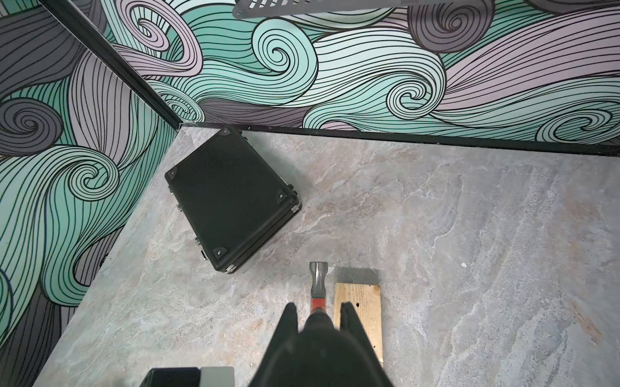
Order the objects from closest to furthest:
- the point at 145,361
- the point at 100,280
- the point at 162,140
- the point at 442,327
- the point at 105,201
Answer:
1. the point at 442,327
2. the point at 145,361
3. the point at 100,280
4. the point at 105,201
5. the point at 162,140

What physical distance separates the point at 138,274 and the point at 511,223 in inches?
31.80

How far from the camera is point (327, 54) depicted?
44.4 cm

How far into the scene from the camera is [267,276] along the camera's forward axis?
45.0 cm

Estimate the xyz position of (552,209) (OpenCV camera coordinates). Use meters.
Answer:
(0.456, 0.032, 0.417)

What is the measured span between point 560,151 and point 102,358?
1056 millimetres

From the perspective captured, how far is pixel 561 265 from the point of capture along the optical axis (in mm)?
378

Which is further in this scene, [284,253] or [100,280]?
[100,280]

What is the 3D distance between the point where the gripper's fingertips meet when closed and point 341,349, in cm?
3.0

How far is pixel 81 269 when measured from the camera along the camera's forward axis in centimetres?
56.1

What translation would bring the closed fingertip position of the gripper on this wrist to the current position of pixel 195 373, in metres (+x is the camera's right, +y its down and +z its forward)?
(-0.066, 0.042, 0.023)

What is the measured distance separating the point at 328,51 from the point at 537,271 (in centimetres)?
53.8

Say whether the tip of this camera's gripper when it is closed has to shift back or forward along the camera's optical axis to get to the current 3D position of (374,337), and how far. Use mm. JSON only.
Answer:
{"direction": "forward", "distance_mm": 253}

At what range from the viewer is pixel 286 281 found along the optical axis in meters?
0.439

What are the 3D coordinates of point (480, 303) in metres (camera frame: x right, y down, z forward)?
(0.283, 0.180, 0.373)

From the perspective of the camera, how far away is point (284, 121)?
63.3 cm

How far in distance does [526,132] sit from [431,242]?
332 mm

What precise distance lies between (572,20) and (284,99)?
0.521 m

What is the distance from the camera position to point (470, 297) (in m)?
0.378

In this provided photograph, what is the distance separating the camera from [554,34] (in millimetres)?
334

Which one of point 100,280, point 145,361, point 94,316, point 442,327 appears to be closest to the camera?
point 442,327

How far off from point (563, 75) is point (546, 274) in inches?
12.77

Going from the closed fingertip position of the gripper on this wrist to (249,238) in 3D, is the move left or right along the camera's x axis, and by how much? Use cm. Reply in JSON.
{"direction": "left", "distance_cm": 13.3}

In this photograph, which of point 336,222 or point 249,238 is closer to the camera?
point 249,238

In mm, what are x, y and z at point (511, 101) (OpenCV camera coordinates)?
(396, -169, 438)

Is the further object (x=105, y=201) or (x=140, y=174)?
(x=140, y=174)

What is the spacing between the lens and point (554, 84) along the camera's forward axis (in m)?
0.392
